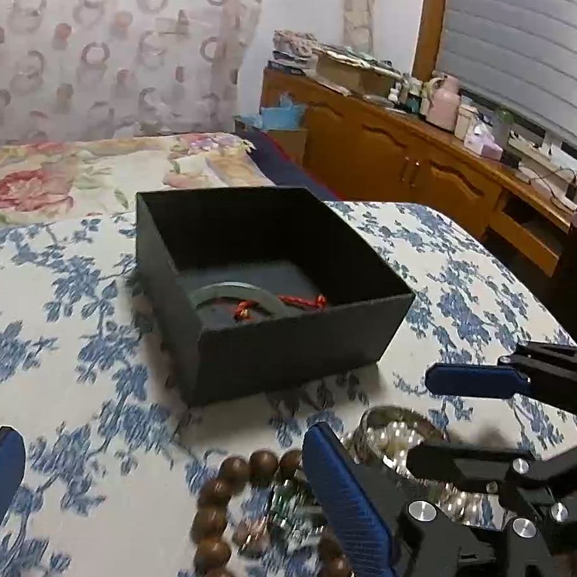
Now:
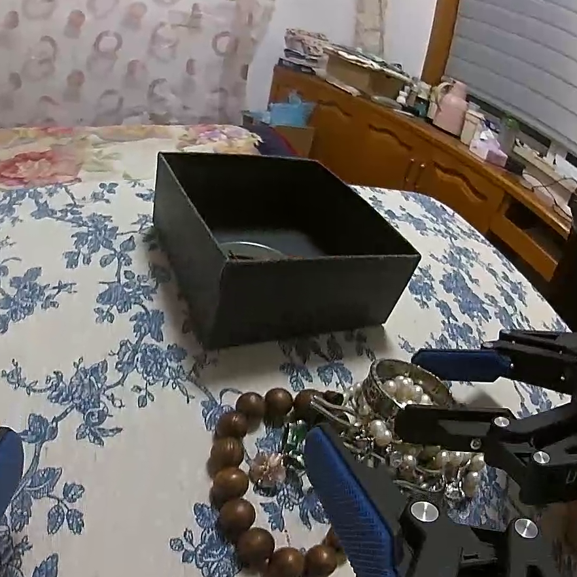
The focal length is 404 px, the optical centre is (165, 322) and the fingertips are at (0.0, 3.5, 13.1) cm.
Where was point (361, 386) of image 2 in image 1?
[351, 438]
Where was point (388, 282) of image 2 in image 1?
[380, 324]
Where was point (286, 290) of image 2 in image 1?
[270, 345]
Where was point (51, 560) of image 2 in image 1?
out of view
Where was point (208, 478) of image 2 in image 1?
[192, 545]
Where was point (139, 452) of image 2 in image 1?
[123, 521]
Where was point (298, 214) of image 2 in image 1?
[288, 244]
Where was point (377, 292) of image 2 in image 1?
[369, 336]
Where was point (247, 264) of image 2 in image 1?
[226, 329]
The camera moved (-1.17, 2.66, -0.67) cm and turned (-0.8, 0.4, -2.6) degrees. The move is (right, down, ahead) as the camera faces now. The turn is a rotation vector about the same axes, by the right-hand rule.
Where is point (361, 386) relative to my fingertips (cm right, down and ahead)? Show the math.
In image 1: (351, 438)
Lens distortion: too large to triangulate
Depth ~ 18.8 cm
Right of the camera ~ 10.1 cm
Down from the camera ~ 3.3 cm
Offset = (right, down, depth) - fingertips = (10.1, 3.3, 18.8) - (0.0, 3.5, 13.1) = (10.1, -0.2, 5.7) cm
Between the fingers? no
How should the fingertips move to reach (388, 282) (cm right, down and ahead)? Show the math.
In image 1: (380, 324)
Lens distortion: too large to triangulate
Depth ~ 20.3 cm
Right of the camera ~ 12.7 cm
Down from the camera ~ -2.3 cm
Offset = (right, down, depth) - fingertips = (12.7, -2.3, 20.3) - (0.0, 3.5, 13.1) = (12.7, -5.8, 7.2) cm
Between the fingers? no
